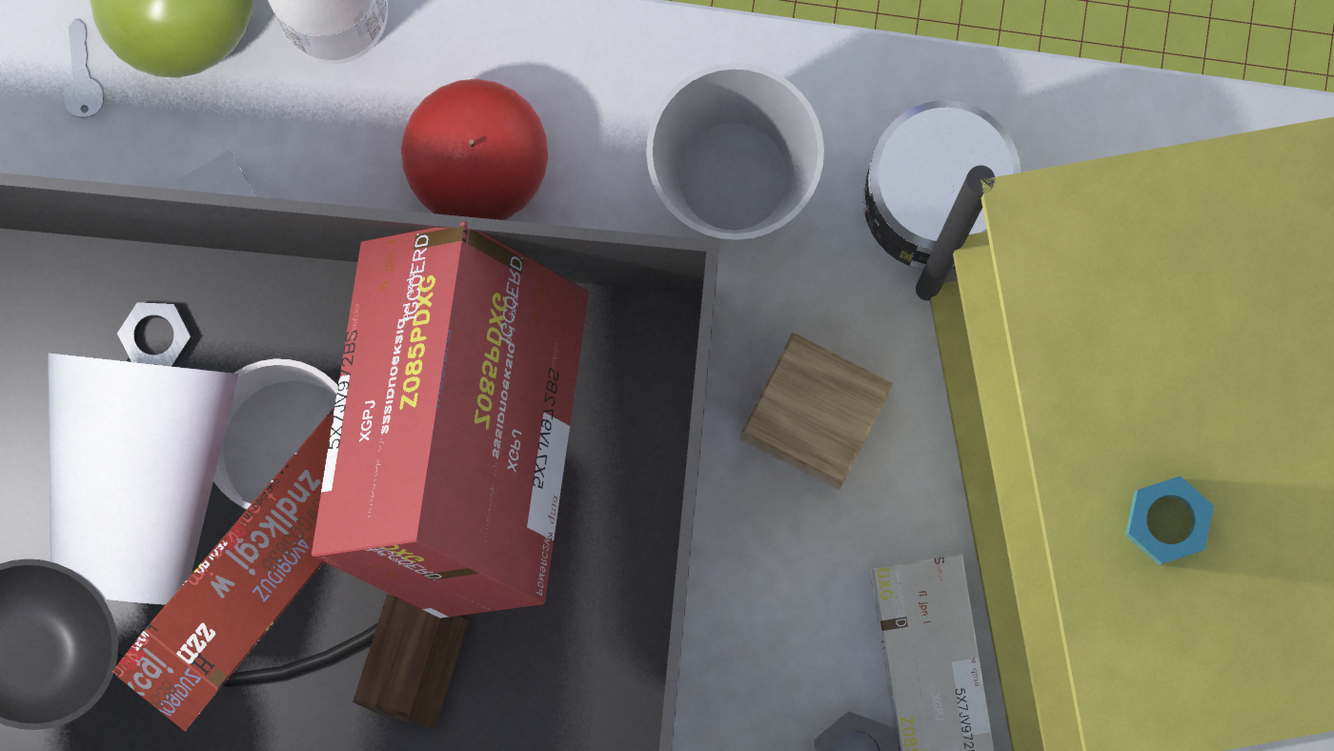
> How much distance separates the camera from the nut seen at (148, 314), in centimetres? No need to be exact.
271
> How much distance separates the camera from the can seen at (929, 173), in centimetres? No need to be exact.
262
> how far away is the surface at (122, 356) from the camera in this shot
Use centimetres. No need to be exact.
273
